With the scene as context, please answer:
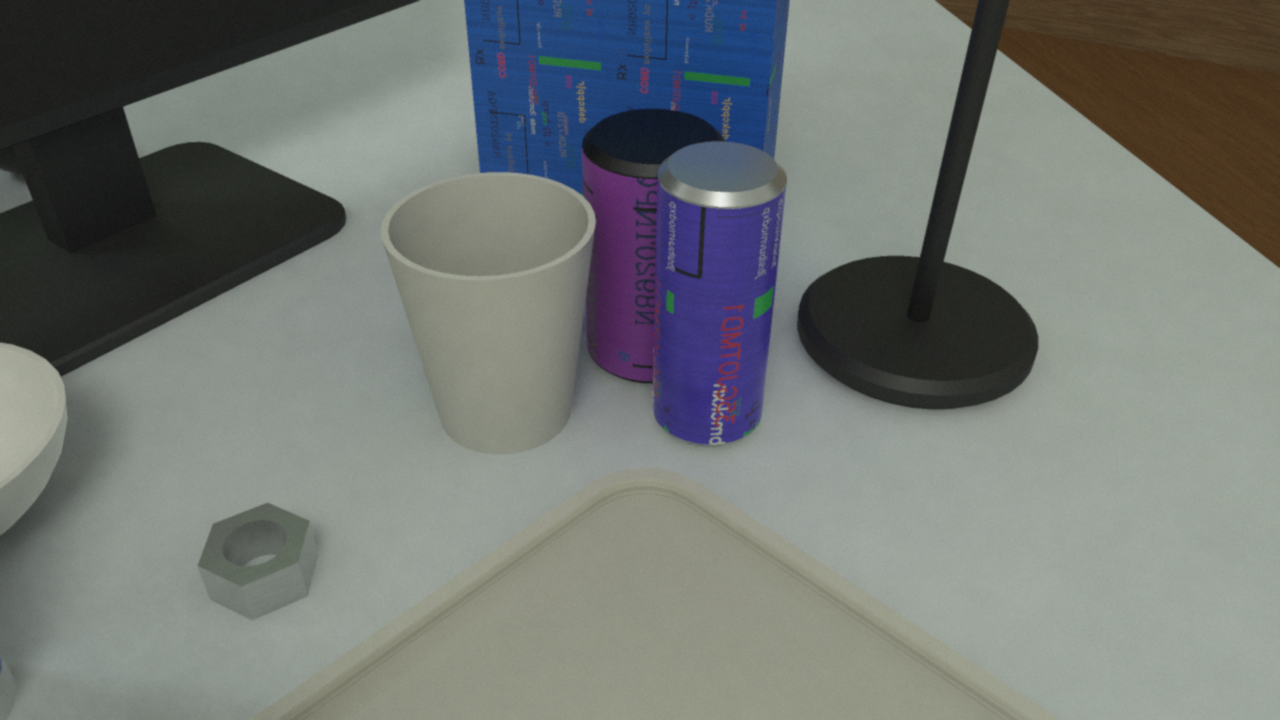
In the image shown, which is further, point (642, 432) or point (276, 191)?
point (276, 191)

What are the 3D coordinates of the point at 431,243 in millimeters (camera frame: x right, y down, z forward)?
(-96, -53, 480)

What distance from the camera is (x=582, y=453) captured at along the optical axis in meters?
0.49

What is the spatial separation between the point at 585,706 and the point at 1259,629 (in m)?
0.27

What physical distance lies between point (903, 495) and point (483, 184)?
237mm

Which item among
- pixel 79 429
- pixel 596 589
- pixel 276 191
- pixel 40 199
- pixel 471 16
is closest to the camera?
pixel 596 589

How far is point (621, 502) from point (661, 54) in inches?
8.88

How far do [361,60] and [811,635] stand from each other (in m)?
0.65

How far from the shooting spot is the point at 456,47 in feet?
2.90

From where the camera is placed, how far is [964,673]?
37.8 centimetres

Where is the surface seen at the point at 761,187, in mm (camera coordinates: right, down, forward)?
(48, -68, 414)

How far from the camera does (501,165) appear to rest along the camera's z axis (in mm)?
584

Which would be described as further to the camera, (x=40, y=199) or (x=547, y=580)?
(x=40, y=199)

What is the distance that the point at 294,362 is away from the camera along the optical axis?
0.54 metres

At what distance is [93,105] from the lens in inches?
22.42

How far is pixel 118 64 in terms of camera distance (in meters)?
0.57

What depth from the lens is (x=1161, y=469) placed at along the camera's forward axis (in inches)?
18.99

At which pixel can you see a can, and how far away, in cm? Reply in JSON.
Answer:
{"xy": [715, 289], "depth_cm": 43.3}

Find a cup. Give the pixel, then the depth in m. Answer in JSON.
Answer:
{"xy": [496, 323], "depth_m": 0.428}
